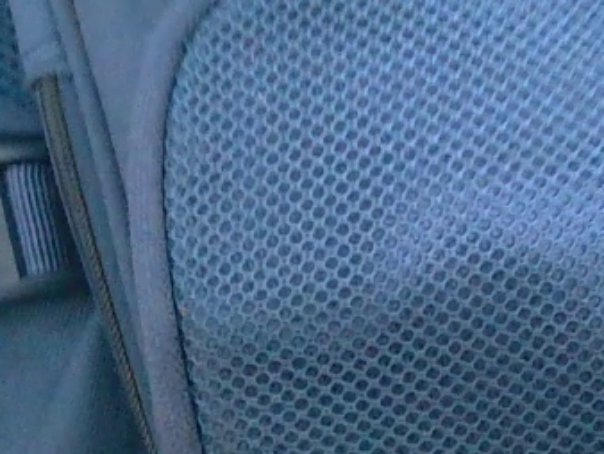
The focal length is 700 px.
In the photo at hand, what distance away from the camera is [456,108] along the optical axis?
10.2cm

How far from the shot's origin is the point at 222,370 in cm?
9.9

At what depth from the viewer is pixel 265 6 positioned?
10.9 centimetres

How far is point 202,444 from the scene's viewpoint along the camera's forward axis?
10.0cm

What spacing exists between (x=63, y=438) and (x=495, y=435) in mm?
88

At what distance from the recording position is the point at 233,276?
100 millimetres

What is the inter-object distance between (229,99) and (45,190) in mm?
61

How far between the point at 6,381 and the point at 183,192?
7.0cm

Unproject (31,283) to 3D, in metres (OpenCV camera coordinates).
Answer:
(-0.053, 0.011, 0.147)

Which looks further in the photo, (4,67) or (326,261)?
(4,67)

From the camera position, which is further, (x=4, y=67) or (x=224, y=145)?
(x=4, y=67)

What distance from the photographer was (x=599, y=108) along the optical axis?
0.099 m

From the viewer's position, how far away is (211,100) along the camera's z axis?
0.353 feet

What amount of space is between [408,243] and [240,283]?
0.079 ft

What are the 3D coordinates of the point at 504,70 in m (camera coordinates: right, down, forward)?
(0.030, -0.023, 0.102)

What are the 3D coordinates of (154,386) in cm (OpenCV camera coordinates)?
(-2.0, 2.3, 10.2)

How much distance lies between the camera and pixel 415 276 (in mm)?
96

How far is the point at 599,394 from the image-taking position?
0.092m

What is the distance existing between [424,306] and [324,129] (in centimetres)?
2.9

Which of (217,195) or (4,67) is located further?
(4,67)
